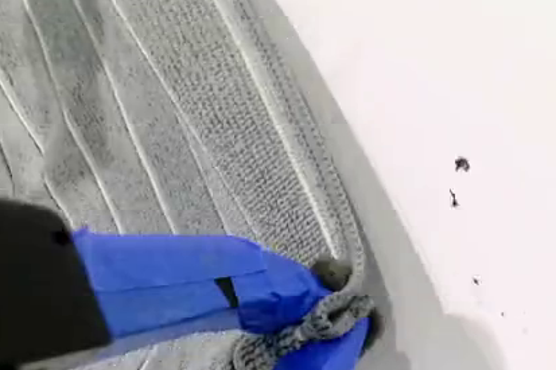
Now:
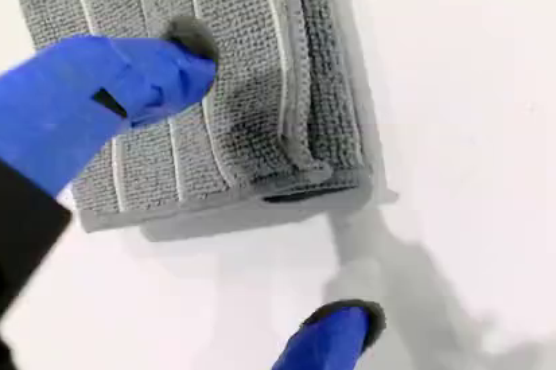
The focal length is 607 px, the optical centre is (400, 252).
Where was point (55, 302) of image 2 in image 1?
out of view
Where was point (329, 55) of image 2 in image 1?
moved
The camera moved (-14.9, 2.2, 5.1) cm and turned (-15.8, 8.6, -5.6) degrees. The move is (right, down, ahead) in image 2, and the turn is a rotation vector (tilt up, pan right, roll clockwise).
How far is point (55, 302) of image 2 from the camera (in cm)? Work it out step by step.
Same point in image 1: out of view, so can't triangulate
Depth by eye ~ 23.6 cm
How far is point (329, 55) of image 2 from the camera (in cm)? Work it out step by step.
Same point in image 1: it moved, so can't triangulate
Depth by eye ~ 16.1 cm
